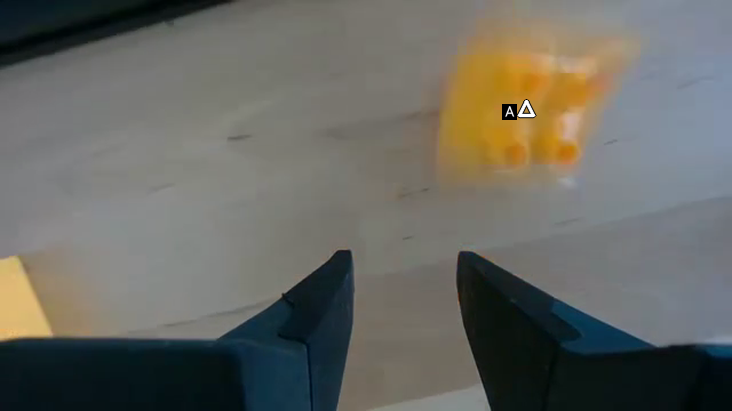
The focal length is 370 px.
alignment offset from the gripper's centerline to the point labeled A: Right: 0.04 m and up: 0.05 m
